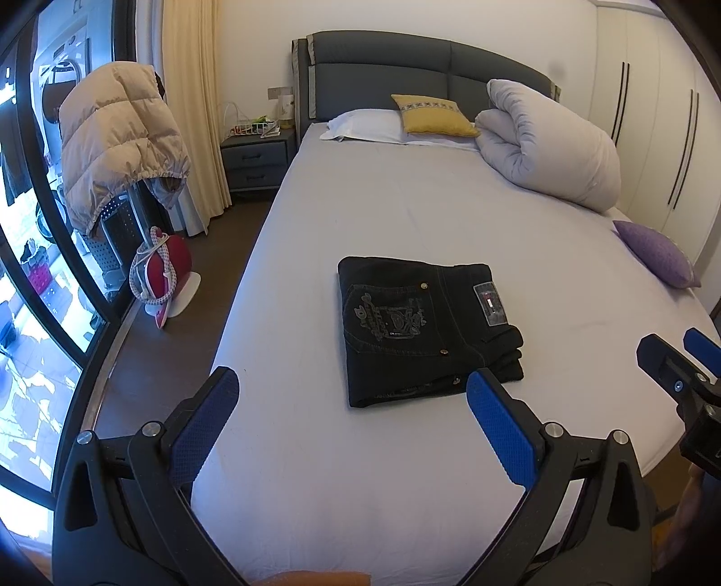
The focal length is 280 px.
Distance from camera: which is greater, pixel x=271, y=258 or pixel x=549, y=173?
Pixel x=549, y=173
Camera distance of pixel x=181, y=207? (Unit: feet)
5 ft
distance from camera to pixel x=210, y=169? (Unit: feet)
6 ft
